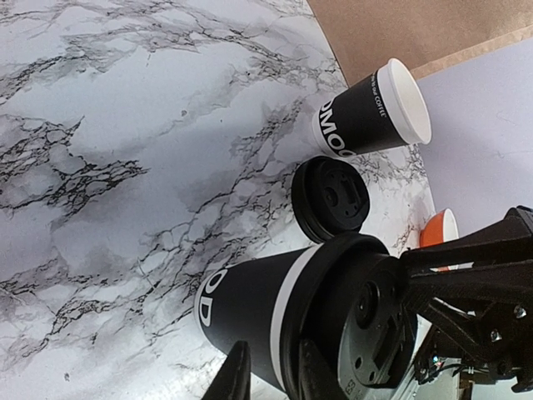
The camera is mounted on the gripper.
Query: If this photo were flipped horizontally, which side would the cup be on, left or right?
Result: Left.
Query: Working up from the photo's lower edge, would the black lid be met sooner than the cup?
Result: Yes.
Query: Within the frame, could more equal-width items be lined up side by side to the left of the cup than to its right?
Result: Yes.
